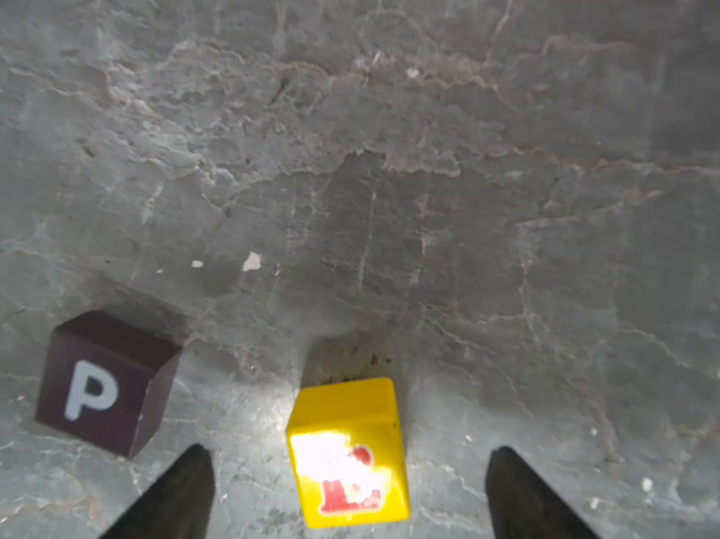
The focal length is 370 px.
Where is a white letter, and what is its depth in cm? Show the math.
Location: (87, 371)
Opposite edges: (70, 388), (116, 399)
Size in the image = sqrt((116 - 70)**2 + (399 - 388)**2) = 47 px
Actual size ~ 1.3 cm
Depth = focal length * actual size / size in the image = 370 * 1.3 / 47 = 10.2 cm
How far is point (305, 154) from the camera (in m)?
0.100
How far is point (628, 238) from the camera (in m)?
0.098
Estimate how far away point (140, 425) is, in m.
0.104
